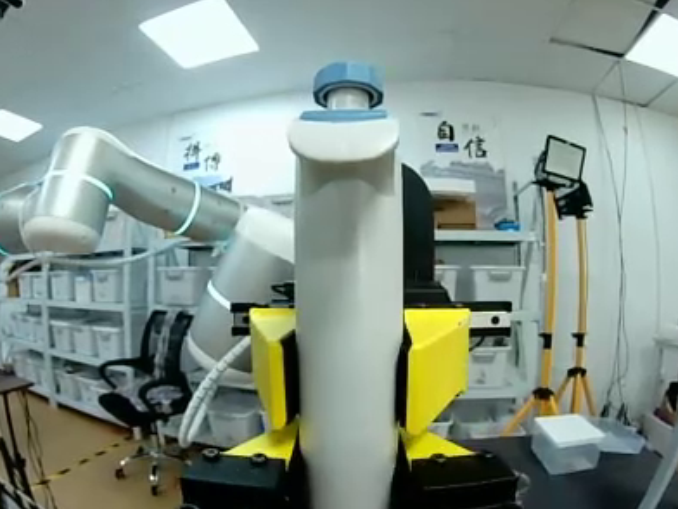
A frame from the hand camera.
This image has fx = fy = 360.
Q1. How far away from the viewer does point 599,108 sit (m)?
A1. 2.21 m

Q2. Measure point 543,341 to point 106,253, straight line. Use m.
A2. 2.90 m

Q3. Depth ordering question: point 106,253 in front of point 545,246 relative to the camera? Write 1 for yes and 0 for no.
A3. 0

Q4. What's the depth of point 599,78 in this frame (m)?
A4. 1.99 m

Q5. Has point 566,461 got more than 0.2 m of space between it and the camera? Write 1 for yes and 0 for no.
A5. 1

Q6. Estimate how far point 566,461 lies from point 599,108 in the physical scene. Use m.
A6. 2.89 m

